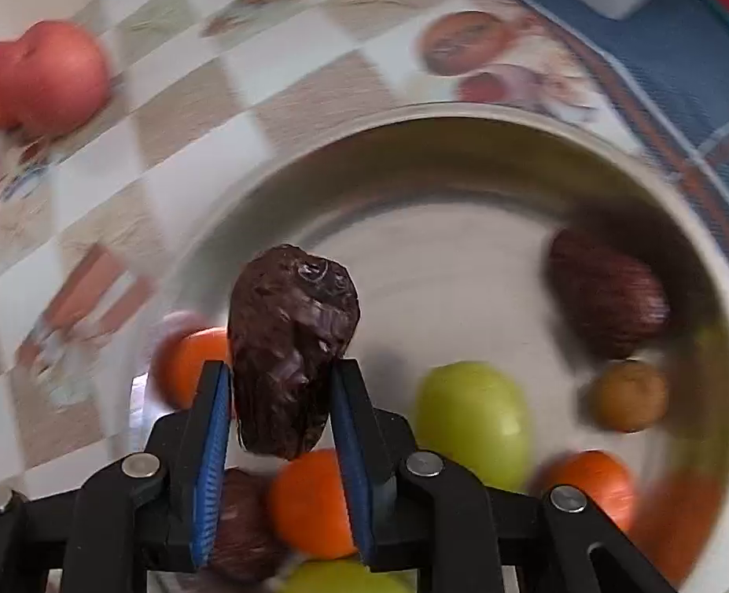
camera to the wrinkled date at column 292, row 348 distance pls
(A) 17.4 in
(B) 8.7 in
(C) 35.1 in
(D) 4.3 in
D
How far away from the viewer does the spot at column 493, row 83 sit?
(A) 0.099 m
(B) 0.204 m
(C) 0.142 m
B
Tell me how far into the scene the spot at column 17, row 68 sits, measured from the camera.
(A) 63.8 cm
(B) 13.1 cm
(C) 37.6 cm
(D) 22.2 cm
D
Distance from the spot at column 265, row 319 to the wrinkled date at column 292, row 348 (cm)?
0.9 cm
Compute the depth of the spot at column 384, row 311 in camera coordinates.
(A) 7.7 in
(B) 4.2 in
A
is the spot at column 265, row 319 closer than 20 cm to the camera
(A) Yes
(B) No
A
